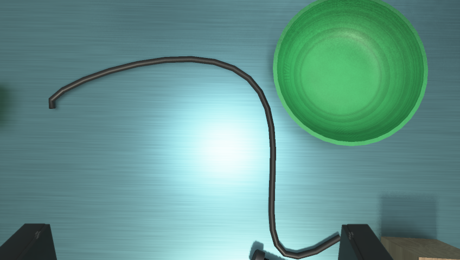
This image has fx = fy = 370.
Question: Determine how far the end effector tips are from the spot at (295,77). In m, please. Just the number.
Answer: 0.227

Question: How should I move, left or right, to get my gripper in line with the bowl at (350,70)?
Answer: right

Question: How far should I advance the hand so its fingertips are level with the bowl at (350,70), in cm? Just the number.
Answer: 22.6

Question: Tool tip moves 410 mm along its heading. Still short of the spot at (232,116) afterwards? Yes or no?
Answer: no

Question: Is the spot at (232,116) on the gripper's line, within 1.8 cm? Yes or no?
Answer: no

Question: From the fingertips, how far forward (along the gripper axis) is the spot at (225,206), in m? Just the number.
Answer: 0.184

